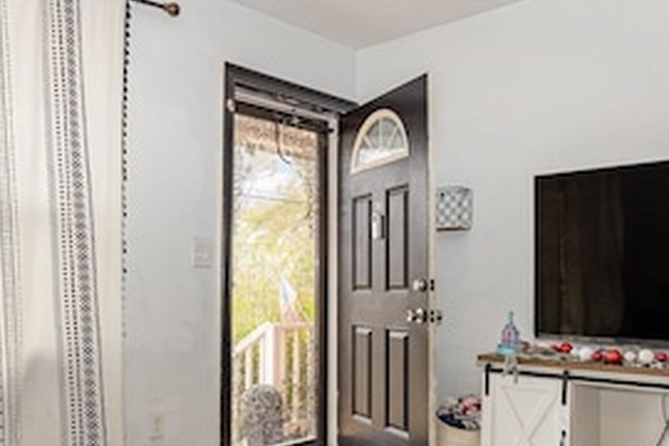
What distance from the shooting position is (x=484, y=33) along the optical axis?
396 centimetres

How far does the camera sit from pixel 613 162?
344cm

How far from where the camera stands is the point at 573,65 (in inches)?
143

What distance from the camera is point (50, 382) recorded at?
255cm

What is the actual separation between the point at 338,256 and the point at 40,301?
79.7 inches

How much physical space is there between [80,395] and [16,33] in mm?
1435

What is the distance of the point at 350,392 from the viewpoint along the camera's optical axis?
399cm

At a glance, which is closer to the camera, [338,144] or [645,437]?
[645,437]

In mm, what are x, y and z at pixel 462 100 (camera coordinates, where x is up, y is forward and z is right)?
(649, 3998, 677)

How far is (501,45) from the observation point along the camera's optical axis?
12.7ft

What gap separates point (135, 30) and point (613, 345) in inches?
102

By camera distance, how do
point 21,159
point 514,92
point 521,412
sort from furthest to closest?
point 514,92
point 521,412
point 21,159

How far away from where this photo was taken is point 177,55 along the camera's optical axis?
337cm

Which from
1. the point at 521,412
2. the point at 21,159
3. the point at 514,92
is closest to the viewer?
the point at 21,159

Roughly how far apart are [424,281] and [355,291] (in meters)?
0.72

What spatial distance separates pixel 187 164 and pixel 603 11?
211 centimetres

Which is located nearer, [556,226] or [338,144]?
[556,226]

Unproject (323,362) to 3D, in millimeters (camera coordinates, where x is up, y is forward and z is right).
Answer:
(-891, 4235, -84)

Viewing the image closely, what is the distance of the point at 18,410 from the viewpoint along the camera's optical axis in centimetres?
244

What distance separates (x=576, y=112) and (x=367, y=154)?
108 cm

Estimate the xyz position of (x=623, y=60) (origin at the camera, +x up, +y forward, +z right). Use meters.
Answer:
(0.73, 3.49, 1.32)

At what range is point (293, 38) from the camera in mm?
4056

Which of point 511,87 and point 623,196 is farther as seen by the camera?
point 511,87
